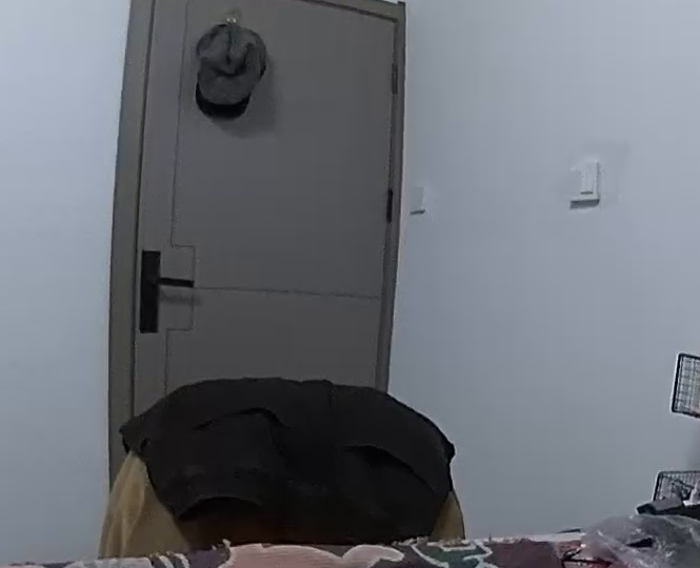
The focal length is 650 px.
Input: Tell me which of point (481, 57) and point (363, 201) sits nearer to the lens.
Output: point (481, 57)
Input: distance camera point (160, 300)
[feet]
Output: 6.0ft
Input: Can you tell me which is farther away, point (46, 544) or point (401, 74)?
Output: point (401, 74)
